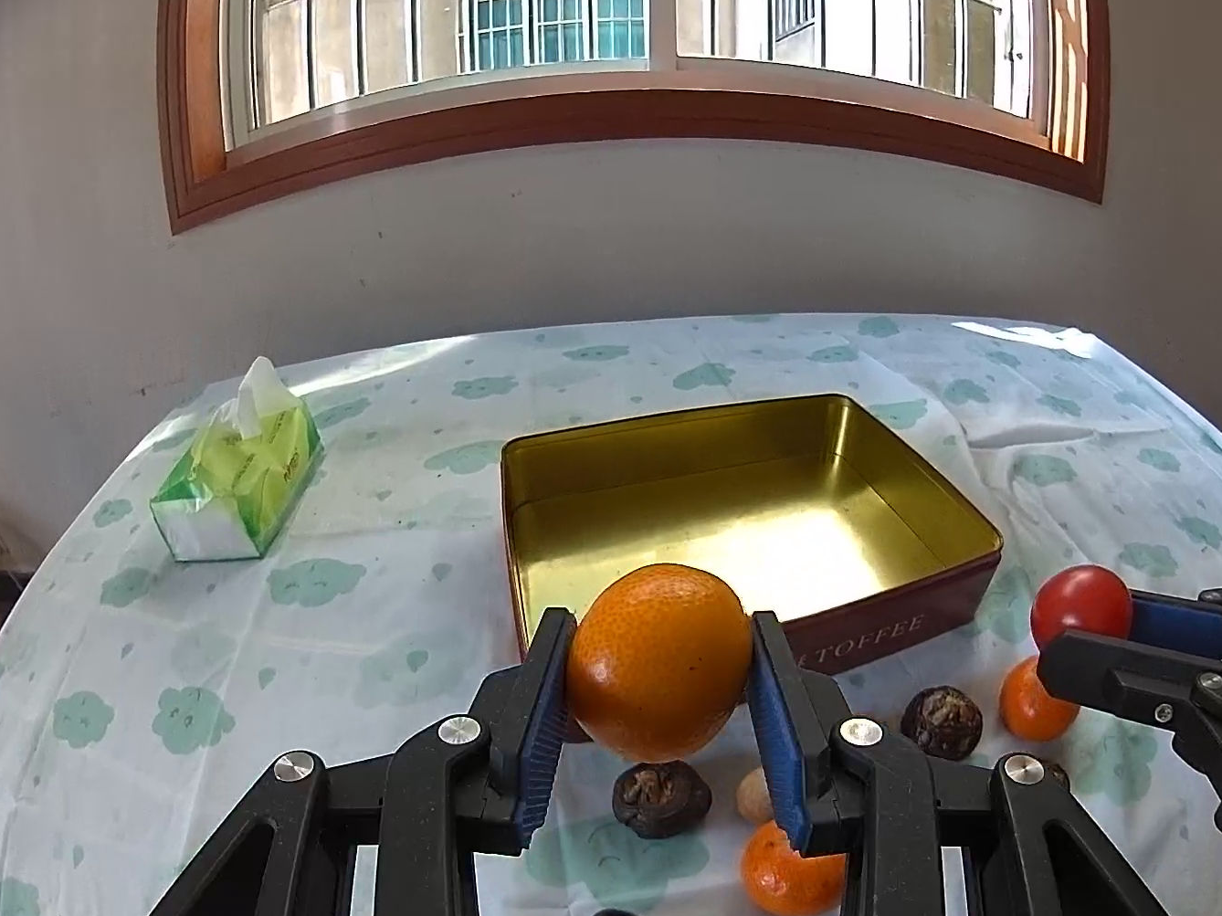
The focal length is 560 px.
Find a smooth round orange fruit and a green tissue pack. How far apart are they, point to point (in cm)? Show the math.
Smooth round orange fruit: at (657, 668), depth ≈ 9.4 cm
Green tissue pack: at (231, 491), depth ≈ 28.7 cm
Gap in the image plane ≈ 27.7 cm
Depth gap = 28.7 − 9.4 = 19.3 cm
Total distance = √(gap in the image plane² + depth gap²) = √(27.7² + 19.3²) = 33.8 cm
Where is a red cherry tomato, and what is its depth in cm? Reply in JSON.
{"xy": [1089, 599], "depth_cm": 11.1}
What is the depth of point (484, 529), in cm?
33.7
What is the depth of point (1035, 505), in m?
0.340
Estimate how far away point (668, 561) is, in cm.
31.2
